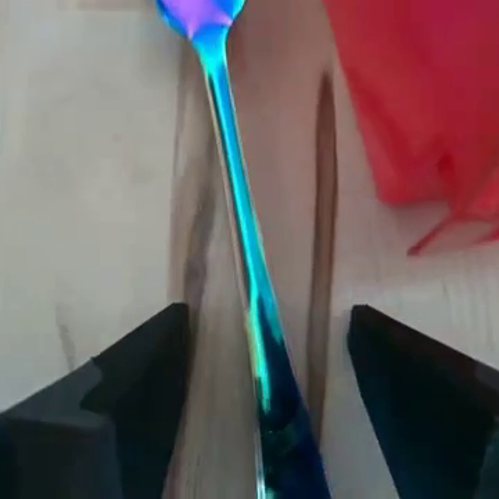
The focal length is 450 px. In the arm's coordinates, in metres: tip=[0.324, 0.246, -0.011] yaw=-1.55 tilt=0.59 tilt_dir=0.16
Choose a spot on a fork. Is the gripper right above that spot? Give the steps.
Fork: at (240, 237)
Where the gripper would land: (274, 323)
Error right in the image ≈ -0.008 m
Error up in the image ≈ 0.020 m
Image right, in the arm's axes = (cos(yaw), sin(yaw)) = (cos(-1.55), sin(-1.55)) = (0.021, -1.000)
Image up, in the arm's axes = (-sin(yaw), cos(yaw)) = (1.000, 0.021)
Move = error right × image right + error up × image up = -0.008 × (0.021, -1.000) + 0.020 × (1.000, 0.021) = (0.020, 0.008) m
New position = tip + move = (0.324, 0.246) + (0.020, 0.008) = (0.344, 0.254) m
Length of the move = √(0.020² + 0.008²) = 0.022 m
Lined up (within 0.02 m)? 0.022 ≥ 0.02, so no
